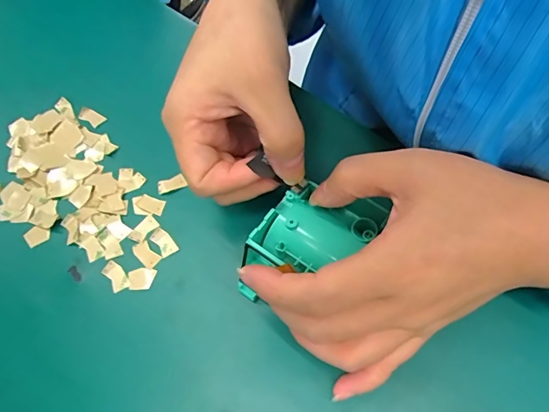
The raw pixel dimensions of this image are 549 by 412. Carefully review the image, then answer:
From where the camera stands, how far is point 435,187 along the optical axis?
197 millimetres

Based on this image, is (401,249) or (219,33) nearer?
(401,249)

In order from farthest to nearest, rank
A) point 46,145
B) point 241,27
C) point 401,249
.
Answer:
point 46,145, point 241,27, point 401,249

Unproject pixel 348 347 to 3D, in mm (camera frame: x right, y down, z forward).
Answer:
(36, 68, 202)

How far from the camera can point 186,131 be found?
9.21 inches

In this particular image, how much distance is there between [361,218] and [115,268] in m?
0.156

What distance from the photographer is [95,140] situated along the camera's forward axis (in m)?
0.327

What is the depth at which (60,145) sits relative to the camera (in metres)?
0.324

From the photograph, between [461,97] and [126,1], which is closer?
[461,97]

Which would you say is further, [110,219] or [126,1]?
[126,1]

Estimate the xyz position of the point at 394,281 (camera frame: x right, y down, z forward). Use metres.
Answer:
(0.053, 0.034, 0.187)

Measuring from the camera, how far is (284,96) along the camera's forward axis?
22.4 centimetres

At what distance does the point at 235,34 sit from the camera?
0.227m

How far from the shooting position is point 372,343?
7.98 inches

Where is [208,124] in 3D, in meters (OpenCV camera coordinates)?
(-0.035, -0.043, 0.238)

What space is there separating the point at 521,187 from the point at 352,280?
0.092m

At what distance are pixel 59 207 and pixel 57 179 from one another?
0.022 metres

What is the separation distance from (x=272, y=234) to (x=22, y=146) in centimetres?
20.5

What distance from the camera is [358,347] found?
203mm

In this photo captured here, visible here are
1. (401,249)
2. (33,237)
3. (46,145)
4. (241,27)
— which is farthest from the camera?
(46,145)

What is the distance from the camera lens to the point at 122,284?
270 millimetres

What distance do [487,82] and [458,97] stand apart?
0.013 metres

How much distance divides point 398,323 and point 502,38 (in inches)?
5.02
